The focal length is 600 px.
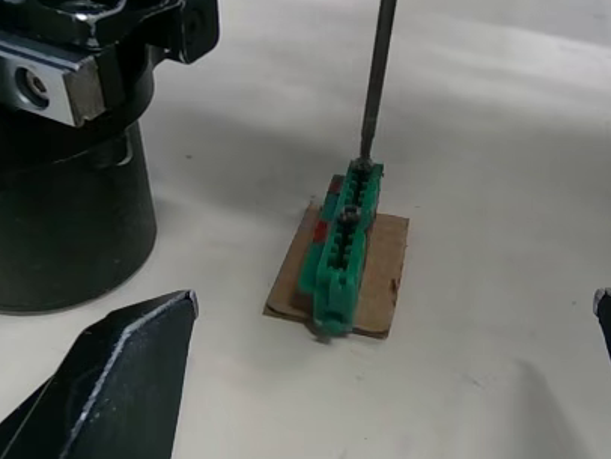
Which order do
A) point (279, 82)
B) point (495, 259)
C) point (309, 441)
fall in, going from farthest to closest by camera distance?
1. point (279, 82)
2. point (495, 259)
3. point (309, 441)

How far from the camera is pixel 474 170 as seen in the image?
0.170 meters

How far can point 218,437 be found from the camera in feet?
0.342

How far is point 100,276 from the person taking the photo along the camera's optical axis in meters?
0.128

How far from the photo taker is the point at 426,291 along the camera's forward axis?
0.133 metres

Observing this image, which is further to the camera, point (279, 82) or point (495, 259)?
point (279, 82)

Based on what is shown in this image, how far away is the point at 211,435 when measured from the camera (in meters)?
0.104

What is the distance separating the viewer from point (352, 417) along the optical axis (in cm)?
10.8

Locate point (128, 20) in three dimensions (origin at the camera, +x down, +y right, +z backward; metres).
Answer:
(-0.030, -0.026, -0.091)

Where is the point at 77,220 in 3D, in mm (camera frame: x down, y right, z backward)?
(-2, -43, -117)

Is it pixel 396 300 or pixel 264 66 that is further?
pixel 264 66

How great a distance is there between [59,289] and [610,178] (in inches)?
5.91

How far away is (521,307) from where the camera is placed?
5.11 inches

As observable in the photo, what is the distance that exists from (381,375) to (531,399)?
3.0 centimetres

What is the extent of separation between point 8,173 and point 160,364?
0.042 m

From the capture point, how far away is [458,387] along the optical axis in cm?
11.3

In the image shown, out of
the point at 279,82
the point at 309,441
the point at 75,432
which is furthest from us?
the point at 279,82

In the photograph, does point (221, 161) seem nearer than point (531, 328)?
No

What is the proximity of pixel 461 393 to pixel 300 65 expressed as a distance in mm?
140

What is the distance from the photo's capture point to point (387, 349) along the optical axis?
12.0cm

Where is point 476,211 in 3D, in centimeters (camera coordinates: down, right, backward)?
(-0.5, 4.5, -15.6)

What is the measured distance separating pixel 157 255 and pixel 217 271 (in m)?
0.015
